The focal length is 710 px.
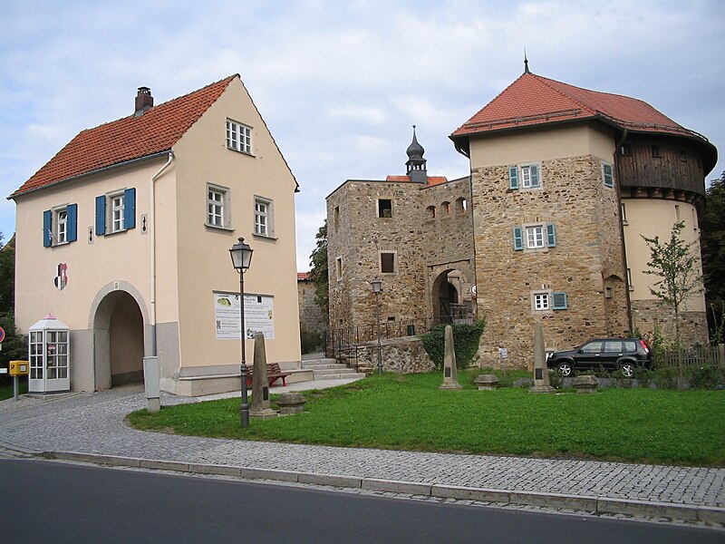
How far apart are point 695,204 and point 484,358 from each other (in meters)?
14.1

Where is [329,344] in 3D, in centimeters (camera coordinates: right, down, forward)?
(-166, 365, 3550)

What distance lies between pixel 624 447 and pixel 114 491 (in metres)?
6.87

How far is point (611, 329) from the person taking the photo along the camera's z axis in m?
30.8

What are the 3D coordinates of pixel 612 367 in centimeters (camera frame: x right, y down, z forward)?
(879, 336, 2494)

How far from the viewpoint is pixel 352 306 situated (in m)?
38.8

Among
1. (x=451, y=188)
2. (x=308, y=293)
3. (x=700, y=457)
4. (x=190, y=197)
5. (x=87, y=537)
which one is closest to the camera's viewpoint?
(x=87, y=537)

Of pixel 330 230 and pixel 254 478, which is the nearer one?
pixel 254 478

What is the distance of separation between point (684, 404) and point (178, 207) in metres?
14.7

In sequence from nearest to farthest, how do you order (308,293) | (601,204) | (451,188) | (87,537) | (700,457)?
(87,537)
(700,457)
(601,204)
(451,188)
(308,293)

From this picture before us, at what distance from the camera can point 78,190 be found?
2428 centimetres

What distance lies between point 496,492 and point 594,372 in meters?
15.7

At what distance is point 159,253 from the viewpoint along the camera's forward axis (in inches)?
846

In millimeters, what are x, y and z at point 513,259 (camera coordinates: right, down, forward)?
(6621, -537, 31094)

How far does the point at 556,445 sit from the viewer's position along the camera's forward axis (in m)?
10.4

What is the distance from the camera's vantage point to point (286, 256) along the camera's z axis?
25484 mm

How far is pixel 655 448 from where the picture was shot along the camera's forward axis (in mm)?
9711

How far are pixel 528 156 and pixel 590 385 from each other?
15.9 m

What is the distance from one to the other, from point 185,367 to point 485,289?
15.3 meters

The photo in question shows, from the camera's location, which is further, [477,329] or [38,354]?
[477,329]

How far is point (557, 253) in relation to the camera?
99.9 feet

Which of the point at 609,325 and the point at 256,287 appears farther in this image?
the point at 609,325

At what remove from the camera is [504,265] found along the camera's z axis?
31.3 metres
